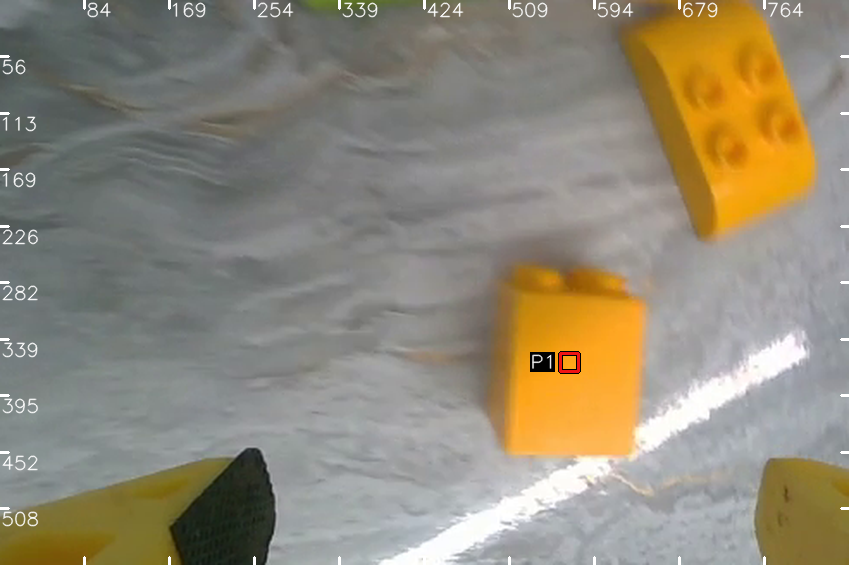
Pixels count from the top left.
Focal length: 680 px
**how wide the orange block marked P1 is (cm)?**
3.6 centimeters

